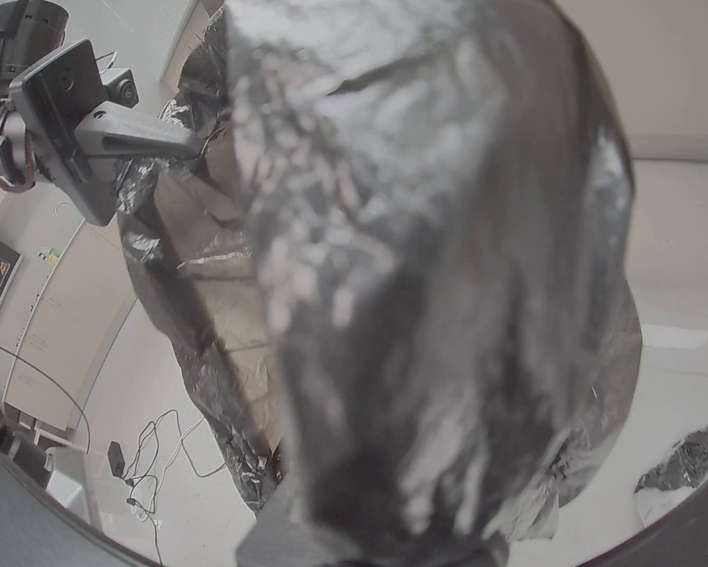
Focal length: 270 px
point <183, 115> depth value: 10.9 cm.
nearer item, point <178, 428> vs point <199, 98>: Point <199, 98>.
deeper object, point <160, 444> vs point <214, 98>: Point <160, 444>.
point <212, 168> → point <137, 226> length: 4.9 cm.
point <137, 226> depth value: 11.2 cm.
